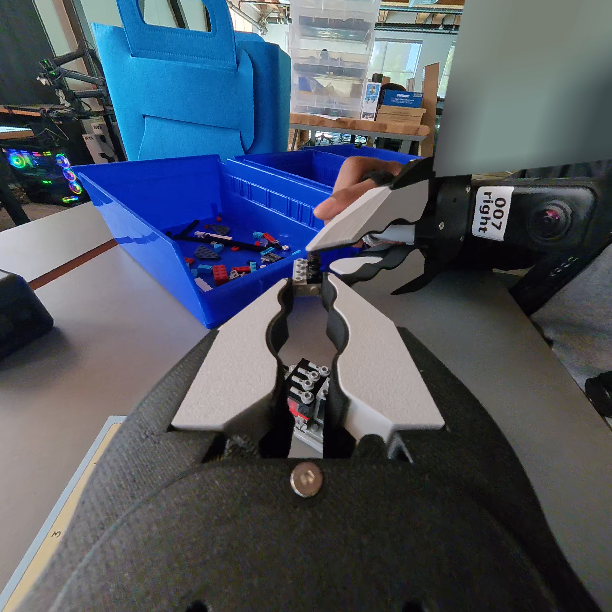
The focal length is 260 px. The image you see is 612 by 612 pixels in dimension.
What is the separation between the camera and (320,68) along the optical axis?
1.35 m

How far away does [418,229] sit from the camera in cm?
20.2

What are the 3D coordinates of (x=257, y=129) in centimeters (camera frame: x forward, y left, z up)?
(49.1, 9.3, 33.8)

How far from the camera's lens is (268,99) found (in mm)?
465

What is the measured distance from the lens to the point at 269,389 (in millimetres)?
73

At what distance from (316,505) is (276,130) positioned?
0.60 m

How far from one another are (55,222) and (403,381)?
0.59m

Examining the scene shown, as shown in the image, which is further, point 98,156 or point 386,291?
point 98,156

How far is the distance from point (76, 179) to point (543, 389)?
3.67 metres

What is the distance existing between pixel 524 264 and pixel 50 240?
0.72 m

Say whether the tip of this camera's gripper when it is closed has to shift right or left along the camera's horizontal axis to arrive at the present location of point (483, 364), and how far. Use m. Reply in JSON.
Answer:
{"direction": "right", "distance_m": 0.178}

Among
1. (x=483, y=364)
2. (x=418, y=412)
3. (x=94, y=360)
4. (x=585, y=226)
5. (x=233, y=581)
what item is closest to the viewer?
(x=233, y=581)

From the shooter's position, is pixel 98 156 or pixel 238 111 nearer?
pixel 238 111

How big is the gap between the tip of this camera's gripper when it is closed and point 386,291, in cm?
6.7

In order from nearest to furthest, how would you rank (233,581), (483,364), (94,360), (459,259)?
1. (233,581)
2. (94,360)
3. (483,364)
4. (459,259)

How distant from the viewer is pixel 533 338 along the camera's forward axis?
11.59 inches

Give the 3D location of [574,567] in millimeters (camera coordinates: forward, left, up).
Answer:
(144, -151, -147)

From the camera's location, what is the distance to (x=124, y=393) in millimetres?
204

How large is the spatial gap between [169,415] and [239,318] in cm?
4.2

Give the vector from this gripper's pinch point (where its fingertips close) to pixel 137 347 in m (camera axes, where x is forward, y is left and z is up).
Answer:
(0.089, 0.159, -0.055)

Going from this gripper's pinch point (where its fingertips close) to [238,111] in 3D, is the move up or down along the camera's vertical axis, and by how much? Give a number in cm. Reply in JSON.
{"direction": "up", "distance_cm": 33.6}

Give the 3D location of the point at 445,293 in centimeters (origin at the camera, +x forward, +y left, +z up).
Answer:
(35.6, -19.3, 1.7)

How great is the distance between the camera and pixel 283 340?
0.11 meters

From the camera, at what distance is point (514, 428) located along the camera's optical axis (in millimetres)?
207

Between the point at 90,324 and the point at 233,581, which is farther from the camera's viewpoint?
the point at 90,324

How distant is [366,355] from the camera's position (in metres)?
0.08

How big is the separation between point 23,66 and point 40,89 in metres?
0.20
